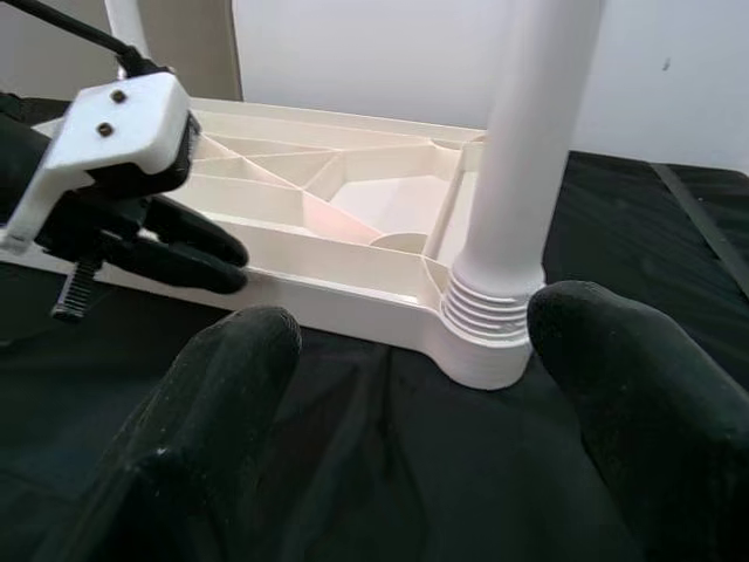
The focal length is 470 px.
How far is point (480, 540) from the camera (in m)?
0.165
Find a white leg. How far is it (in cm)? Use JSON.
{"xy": [544, 57], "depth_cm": 15.9}
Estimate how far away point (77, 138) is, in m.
0.166
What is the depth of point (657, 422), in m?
0.062
